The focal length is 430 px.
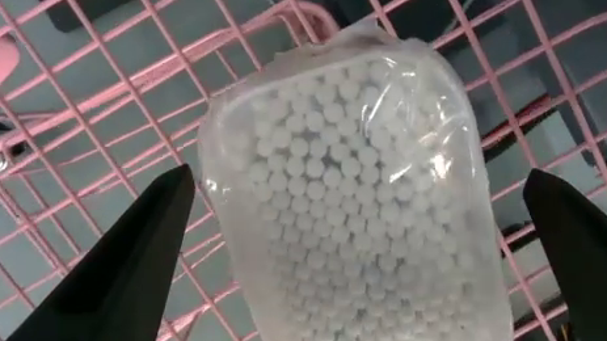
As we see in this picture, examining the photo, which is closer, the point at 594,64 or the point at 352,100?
the point at 352,100

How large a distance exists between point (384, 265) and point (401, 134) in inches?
1.27

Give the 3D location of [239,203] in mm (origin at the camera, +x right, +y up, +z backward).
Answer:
(-15, -8, -102)

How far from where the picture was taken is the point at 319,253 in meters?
0.10

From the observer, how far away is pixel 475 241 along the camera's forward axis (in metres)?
0.10

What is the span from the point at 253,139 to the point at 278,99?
11mm

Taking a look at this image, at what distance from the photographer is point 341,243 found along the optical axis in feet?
0.34

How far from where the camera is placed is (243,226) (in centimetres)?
10.3

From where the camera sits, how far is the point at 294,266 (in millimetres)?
104

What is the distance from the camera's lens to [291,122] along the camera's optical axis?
99 millimetres

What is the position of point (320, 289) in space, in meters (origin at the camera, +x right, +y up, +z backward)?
(0.004, -0.030, -0.105)

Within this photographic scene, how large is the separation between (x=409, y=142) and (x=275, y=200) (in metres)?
0.03

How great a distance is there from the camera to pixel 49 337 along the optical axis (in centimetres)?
7.2

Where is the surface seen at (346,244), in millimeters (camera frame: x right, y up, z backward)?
(10, -18, -102)

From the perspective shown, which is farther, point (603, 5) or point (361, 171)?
point (603, 5)

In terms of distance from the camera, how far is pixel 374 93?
0.10 metres

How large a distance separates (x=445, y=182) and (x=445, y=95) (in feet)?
0.07

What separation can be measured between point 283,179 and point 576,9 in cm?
24.5

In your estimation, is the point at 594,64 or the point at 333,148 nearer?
the point at 333,148

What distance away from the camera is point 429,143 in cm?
9.7
